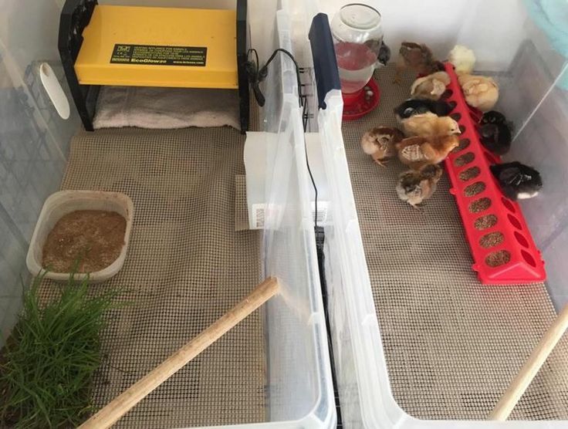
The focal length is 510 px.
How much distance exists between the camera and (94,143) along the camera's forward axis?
1.32 m

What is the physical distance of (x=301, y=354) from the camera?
0.73m

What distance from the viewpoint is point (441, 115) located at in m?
1.32

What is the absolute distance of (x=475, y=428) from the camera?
64 centimetres

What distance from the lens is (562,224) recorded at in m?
1.20

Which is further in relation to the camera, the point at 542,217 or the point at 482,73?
the point at 482,73

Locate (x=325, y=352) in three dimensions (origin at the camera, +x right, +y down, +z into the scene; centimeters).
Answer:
(5, 17, 64)

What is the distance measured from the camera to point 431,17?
56.9 inches

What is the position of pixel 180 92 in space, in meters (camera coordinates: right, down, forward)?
(-0.28, -0.34, 1.40)

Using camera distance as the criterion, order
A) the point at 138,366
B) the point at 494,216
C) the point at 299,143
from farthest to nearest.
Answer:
1. the point at 494,216
2. the point at 138,366
3. the point at 299,143

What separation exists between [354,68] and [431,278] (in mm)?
579

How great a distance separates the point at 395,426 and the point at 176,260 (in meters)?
0.65

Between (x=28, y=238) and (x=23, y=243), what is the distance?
0.02 metres

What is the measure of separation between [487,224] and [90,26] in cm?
106

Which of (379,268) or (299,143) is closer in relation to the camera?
(299,143)

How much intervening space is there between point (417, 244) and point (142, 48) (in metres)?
0.80

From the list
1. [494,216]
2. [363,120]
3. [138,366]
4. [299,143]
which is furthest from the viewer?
[363,120]

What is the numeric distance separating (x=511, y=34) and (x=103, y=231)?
3.92 ft

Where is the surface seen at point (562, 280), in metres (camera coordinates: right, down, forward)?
(0.64, 0.15, 1.17)

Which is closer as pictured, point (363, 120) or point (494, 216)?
point (494, 216)

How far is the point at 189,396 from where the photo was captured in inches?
37.8

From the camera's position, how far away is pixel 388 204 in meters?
1.27

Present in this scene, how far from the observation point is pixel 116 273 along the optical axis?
1105mm
